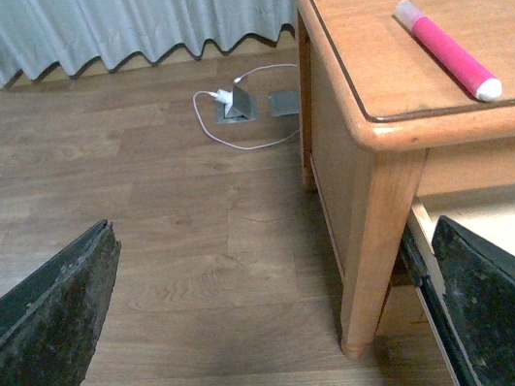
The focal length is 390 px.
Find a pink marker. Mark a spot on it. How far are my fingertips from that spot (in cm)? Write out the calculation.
Where the fingertips would meet: at (271, 228), depth ≈ 10.2 cm
Pink marker: at (446, 49), depth ≈ 27.5 cm
Forward = object depth - fingertip depth = 27.5 - 10.2 = 17.3 cm
Right of the fingertips ≈ 14.3 cm
Down from the fingertips ≈ -9.6 cm
Total distance = √(forward² + right² + down²) = √(17.3² + 14.3² + (-9.6)²) = 24.4 cm
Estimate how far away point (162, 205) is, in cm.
92.7
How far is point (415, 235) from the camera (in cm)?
34.9
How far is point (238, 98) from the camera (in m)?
1.160
